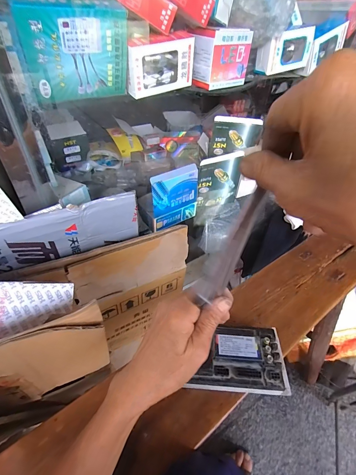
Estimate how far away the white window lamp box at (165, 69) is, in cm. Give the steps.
Endpoints: (154, 34), (154, 95)
Physical size ~ 9.8 cm
Apparent size = 95 - 34 = 61 px
Focal length ~ 260 px
Distance = focal length * physical size / apparent size = 260 * 9.8 / 61 = 41.8 cm
